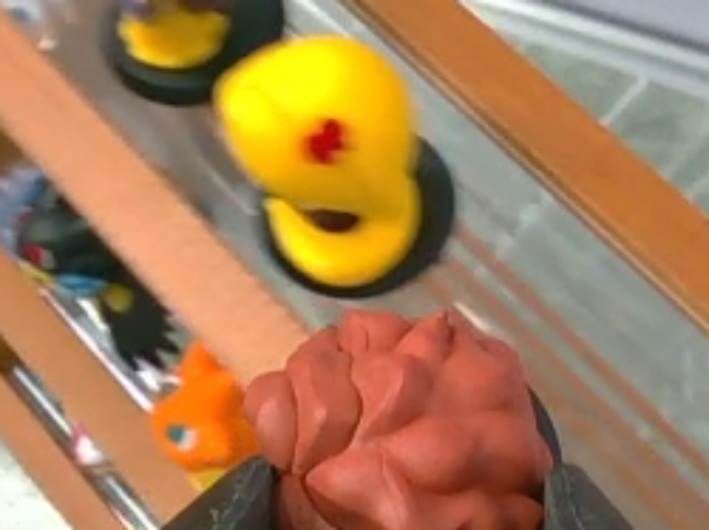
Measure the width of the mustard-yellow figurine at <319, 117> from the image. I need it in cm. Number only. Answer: 3.2
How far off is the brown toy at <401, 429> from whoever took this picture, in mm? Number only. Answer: 136
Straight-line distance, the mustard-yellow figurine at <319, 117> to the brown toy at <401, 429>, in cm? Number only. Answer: 8.5
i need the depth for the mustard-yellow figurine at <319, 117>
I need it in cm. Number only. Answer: 20.1
